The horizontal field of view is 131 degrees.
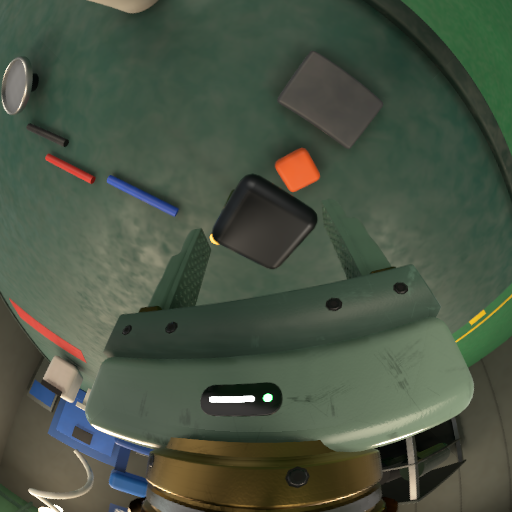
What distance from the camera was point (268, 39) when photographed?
0.196m

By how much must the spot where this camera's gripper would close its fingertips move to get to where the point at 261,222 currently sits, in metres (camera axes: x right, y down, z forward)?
(-0.001, -0.001, -0.012)

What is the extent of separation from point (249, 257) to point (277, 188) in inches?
2.10

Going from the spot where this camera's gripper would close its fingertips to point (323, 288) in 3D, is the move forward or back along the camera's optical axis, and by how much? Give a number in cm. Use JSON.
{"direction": "back", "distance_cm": 8.8}

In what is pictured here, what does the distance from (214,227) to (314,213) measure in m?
0.068

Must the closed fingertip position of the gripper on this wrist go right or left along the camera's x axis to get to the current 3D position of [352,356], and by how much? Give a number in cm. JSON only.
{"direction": "right", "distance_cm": 1.7}

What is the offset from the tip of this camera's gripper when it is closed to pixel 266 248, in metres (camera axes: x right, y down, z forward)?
(0.002, 0.015, 0.001)

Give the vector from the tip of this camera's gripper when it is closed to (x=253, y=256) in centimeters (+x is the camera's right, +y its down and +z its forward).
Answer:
(-0.6, 2.1, 0.6)

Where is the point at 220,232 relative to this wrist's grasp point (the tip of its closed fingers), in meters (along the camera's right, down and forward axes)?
(-0.028, 0.005, -0.004)

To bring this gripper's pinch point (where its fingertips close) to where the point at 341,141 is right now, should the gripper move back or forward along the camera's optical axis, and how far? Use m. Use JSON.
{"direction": "forward", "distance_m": 0.108}

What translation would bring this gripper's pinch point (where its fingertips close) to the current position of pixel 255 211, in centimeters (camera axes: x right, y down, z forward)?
(-0.5, -0.7, -1.6)

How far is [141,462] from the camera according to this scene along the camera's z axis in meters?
3.158

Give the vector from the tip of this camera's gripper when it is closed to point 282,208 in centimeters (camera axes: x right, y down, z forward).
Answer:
(1.1, -0.8, -1.9)

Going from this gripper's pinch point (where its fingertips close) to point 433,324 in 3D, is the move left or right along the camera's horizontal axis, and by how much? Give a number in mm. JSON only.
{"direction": "right", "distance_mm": 39}

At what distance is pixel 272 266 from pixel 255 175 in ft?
0.218

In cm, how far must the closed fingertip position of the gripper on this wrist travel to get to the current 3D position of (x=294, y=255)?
27.3

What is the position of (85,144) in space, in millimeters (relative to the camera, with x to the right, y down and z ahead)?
(-316, -207, 295)

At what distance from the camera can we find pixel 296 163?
285mm

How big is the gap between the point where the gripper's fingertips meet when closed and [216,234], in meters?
0.032

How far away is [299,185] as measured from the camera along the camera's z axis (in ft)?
1.001
